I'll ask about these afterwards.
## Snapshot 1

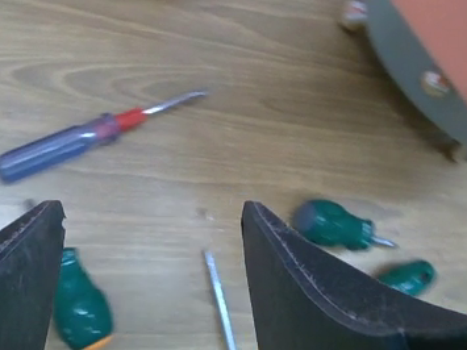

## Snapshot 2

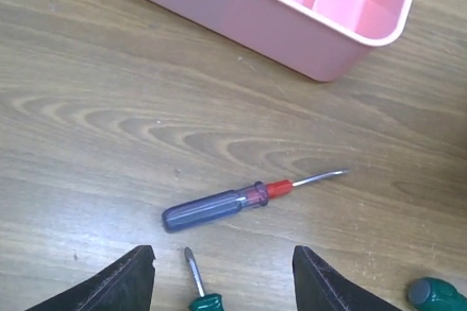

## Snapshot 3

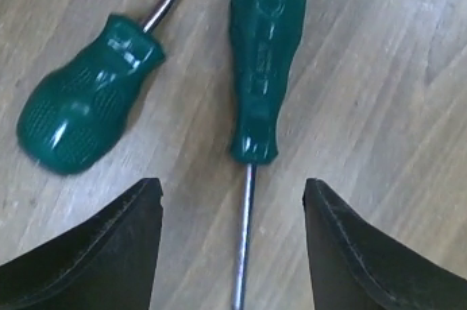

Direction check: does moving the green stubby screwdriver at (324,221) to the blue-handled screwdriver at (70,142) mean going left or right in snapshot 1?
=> left
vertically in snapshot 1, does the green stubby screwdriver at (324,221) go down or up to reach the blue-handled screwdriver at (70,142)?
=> up
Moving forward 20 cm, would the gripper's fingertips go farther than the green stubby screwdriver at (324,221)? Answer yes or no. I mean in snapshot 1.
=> yes
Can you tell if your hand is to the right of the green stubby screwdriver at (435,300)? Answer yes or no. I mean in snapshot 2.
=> no
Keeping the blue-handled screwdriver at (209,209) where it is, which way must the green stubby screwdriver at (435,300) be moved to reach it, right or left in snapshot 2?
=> left
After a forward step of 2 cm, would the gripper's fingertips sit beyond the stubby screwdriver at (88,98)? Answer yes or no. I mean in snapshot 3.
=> no
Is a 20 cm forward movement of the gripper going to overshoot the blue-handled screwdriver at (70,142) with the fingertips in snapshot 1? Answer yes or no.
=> yes
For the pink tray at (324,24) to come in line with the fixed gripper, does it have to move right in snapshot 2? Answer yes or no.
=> no
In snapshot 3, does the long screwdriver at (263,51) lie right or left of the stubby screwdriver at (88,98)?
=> right
